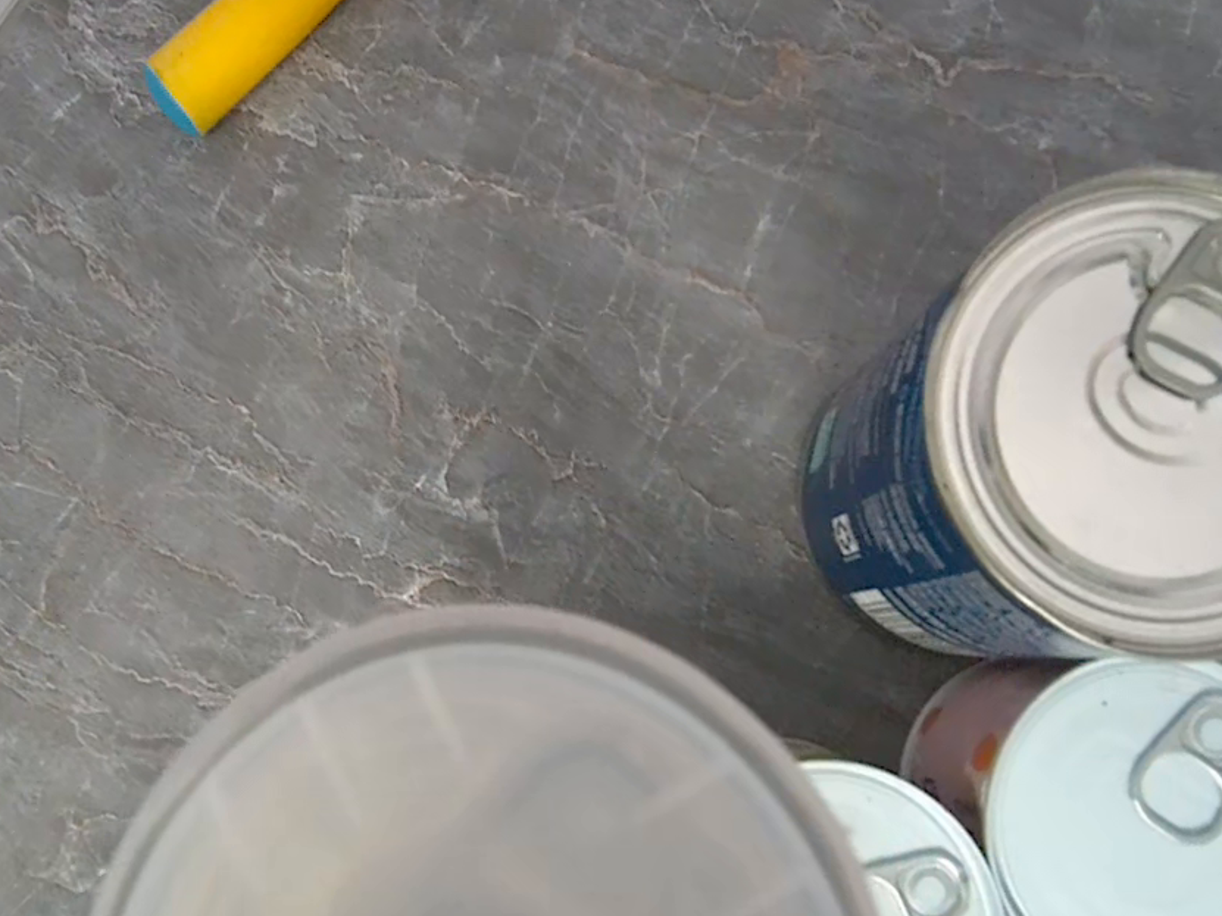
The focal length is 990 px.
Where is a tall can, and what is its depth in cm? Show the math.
Location: (1125, 462)
Edge pixels: (1113, 175), (1113, 652)
Size in the image = 652 - 175 = 477 px
True size ≈ 8.4 cm
Depth = focal length · true size / size in the image = 990 · 8.4 / 477 = 17.4 cm
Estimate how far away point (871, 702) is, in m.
0.29
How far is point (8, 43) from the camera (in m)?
0.34
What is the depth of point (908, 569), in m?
0.22
